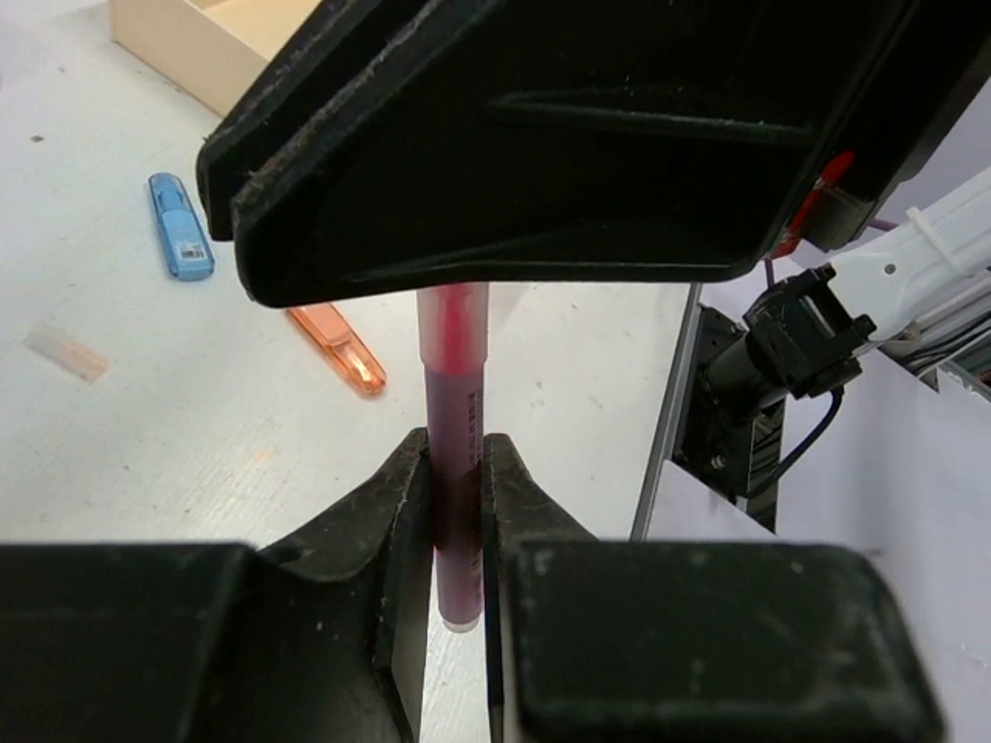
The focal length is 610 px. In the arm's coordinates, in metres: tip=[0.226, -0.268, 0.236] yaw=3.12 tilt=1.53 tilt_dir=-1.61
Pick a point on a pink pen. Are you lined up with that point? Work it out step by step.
Pink pen: at (452, 313)
Going straight down, the gripper lands at: (462, 445)
Offset right in the picture ≈ -0.021 m
Offset up in the picture ≈ -0.002 m
Picture right, in the arm's axes = (cos(yaw), sin(yaw)) = (cos(3.12), sin(3.12)) = (-1.000, 0.022)
Picture up, in the arm's axes = (-sin(yaw), cos(yaw)) = (-0.022, -1.000)
Move = offset right × picture right + offset up × picture up = -0.021 × (-1.000, 0.022) + (-0.002) × (-0.022, -1.000) = (0.021, 0.002) m
New position = tip + move = (0.226, -0.268) + (0.021, 0.002) = (0.247, -0.266) m
Length of the move = √(0.021² + 0.002²) = 0.021 m
Lined up (within 0.02 m)? 0.021 ≥ 0.02, so no
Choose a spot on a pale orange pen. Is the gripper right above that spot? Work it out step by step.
Pale orange pen: at (321, 321)
Going straight down, the gripper lands at: (462, 445)
Offset right in the picture ≈ -0.024 m
Offset up in the picture ≈ 0.193 m
Picture right, in the arm's axes = (cos(yaw), sin(yaw)) = (cos(3.12), sin(3.12)) = (-1.000, 0.022)
Picture up, in the arm's axes = (-sin(yaw), cos(yaw)) = (-0.022, -1.000)
Move = offset right × picture right + offset up × picture up = -0.024 × (-1.000, 0.022) + 0.193 × (-0.022, -1.000) = (0.020, -0.194) m
New position = tip + move = (0.226, -0.268) + (0.020, -0.194) = (0.246, -0.462) m
Length of the move = √(0.020² + (-0.194)²) = 0.195 m
Lined up (within 0.02 m)? 0.195 ≥ 0.02, so no
